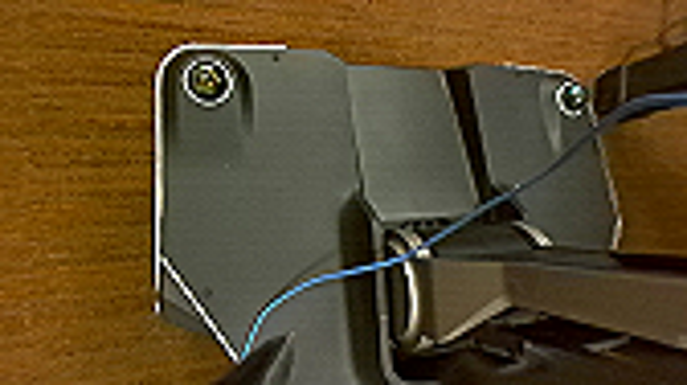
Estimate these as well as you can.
**Question:** Give me the range from the camera to the point at (496, 186).
**Answer:** 52.3 cm

**Question:** Please tell me the depth of the point at (562, 186) as seen from the camera.
**Answer:** 56.3 cm

**Question:** depth check: the point at (394, 165) vs the point at (181, 100), which is farther
**Answer:** the point at (394, 165)

**Question:** Not the pixel distance, the real one: how far is the point at (349, 38) from the point at (181, 100)?
**Answer:** 29.0 cm

**Question:** What distance is the point at (42, 305) from the camera at?
**Answer:** 51.2 cm

